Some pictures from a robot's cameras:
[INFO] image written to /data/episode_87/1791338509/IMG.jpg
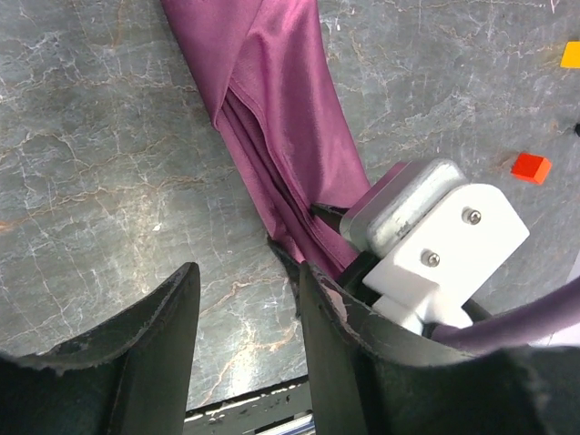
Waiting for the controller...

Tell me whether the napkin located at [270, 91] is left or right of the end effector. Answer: Right.
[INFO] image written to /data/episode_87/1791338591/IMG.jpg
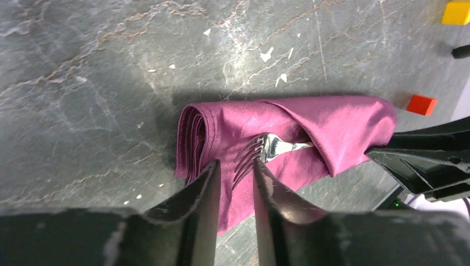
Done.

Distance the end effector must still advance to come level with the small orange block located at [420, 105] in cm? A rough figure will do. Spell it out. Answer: Seventeen centimetres.
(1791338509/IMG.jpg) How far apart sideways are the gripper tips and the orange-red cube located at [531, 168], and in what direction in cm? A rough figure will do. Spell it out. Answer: Right by thirty-one centimetres.
